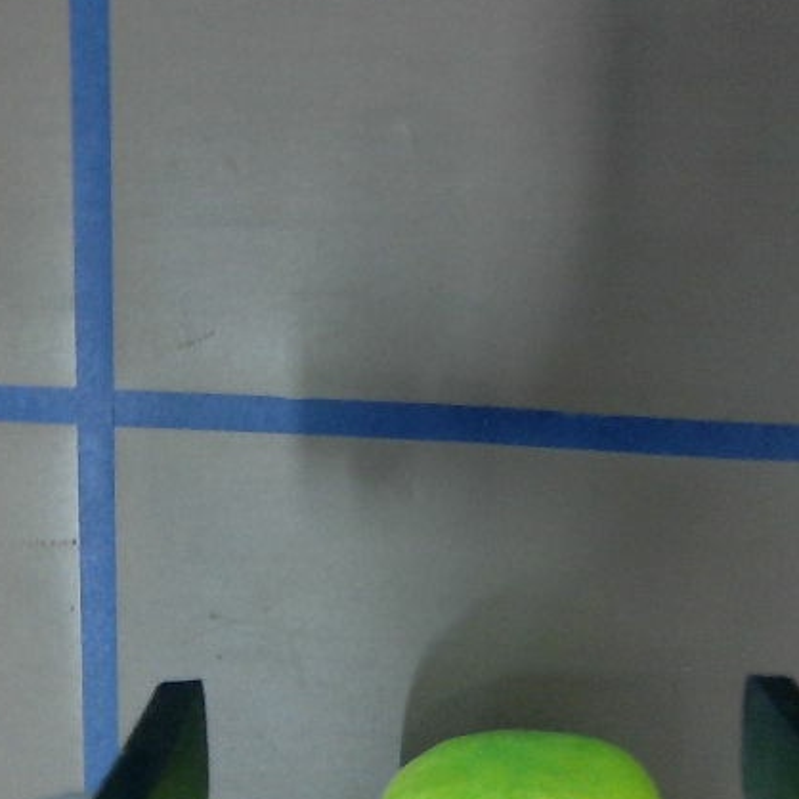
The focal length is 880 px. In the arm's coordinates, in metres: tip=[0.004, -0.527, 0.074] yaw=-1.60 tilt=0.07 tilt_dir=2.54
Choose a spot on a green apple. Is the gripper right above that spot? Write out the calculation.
Green apple: pixel (513, 778)
Spot straight below the gripper: (468, 540)
Error right in the picture ≈ 0.009 m
Error up in the picture ≈ -0.044 m
Picture right, in the arm's axes = (cos(yaw), sin(yaw)) = (cos(-1.60), sin(-1.60)) = (-0.029, -1.000)
Picture up, in the arm's axes = (-sin(yaw), cos(yaw)) = (1.000, -0.029)
Move = error right · picture right + error up · picture up = 0.009 · (-0.029, -1.000) + (-0.044) · (1.000, -0.029) = (-0.044, -0.008) m
Target = tip + move = (0.004, -0.527) + (-0.044, -0.008) = (-0.040, -0.535) m
Distance to move = √((-0.044)² + (-0.008)²) = 0.045 m
Lined up (within 0.02 m)? 0.045 ≥ 0.02, so no
